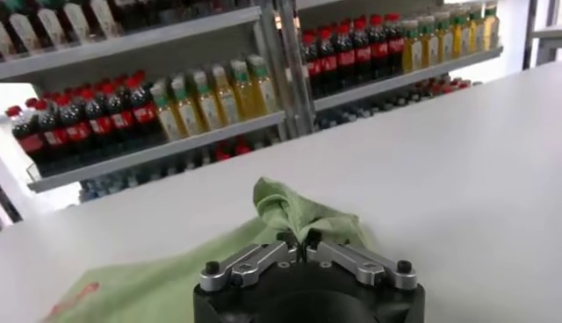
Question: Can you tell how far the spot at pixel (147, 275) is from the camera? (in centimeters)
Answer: It's 27.6 centimeters away.

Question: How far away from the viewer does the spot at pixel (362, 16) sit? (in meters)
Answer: Looks like 1.262 meters.

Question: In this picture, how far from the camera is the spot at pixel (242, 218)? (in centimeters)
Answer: Maybe 35.7 centimeters.

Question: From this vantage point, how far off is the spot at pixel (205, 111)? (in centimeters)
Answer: Close to 101.7 centimeters.

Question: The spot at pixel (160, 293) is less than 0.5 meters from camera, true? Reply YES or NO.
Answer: YES.

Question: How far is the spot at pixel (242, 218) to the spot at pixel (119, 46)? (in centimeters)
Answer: Looks like 82.6 centimeters.

